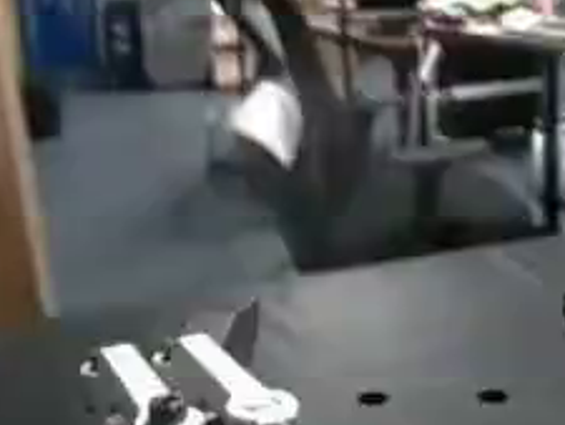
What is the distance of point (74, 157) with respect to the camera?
15.013 feet

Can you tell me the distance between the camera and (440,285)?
2.013 feet

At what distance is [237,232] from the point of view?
3.254 m

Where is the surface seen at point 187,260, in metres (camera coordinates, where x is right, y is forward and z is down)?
(-0.327, 3.046, 0.162)

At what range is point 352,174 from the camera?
1.735 meters

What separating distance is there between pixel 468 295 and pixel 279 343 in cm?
14.0

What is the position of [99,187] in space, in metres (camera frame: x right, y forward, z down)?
(-0.842, 4.014, -0.128)

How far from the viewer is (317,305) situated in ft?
1.996

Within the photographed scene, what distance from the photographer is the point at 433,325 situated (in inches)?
21.94

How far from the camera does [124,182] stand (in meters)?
4.059

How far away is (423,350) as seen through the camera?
53.1 cm

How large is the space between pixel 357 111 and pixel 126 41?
506.0 cm

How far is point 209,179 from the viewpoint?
3.990 meters

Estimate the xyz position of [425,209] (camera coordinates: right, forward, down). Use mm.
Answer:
(303, 1721, -6)
